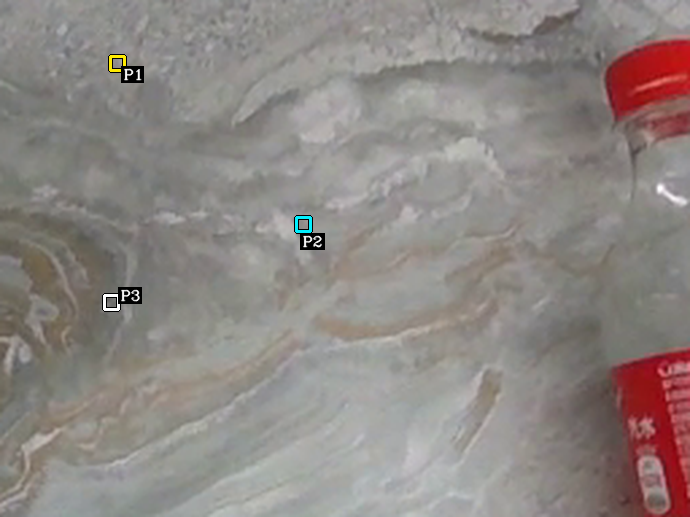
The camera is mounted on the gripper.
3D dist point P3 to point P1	3 inches
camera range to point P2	12 inches
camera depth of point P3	11 inches
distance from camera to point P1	12 inches
